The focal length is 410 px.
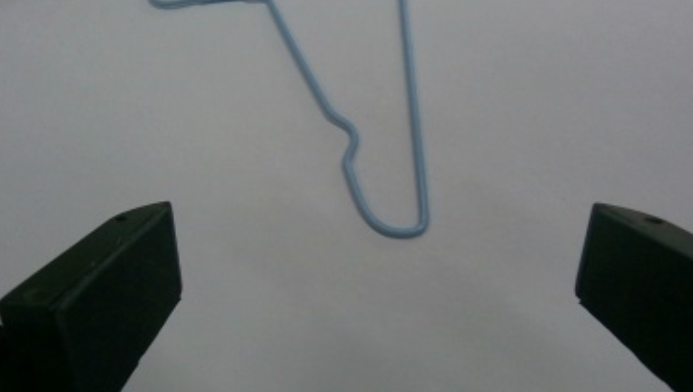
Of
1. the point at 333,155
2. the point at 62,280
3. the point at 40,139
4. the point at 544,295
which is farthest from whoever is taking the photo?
the point at 40,139

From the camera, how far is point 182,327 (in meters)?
0.19

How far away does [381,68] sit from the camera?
0.26 m

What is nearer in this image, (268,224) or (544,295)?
(544,295)

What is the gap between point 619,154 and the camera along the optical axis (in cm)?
21.7

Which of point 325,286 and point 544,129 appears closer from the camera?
point 325,286

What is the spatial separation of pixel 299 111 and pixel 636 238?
19.7cm

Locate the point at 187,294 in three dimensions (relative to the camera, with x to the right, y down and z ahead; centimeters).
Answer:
(-7.7, 4.8, 19.5)

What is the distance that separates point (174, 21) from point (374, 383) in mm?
282

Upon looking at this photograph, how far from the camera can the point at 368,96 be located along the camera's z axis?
9.80 inches

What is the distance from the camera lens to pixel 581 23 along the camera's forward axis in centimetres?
26.7

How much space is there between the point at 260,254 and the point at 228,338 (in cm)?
4.2

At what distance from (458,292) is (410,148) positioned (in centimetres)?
8.3

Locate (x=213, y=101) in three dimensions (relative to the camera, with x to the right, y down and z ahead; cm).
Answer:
(-8.4, -6.0, 25.6)

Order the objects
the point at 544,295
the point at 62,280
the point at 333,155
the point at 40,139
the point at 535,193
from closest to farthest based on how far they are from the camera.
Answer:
the point at 62,280 < the point at 544,295 < the point at 535,193 < the point at 333,155 < the point at 40,139

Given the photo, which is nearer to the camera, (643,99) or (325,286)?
(325,286)

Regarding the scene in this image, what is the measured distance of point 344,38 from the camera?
0.28 metres

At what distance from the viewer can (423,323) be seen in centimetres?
18.2

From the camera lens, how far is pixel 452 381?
170 millimetres

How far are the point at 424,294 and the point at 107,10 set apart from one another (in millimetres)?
317

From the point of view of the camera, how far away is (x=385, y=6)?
28.8 centimetres

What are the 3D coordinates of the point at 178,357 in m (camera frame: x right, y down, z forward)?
(-0.076, 0.073, 0.182)

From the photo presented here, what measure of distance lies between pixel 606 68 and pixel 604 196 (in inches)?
3.60
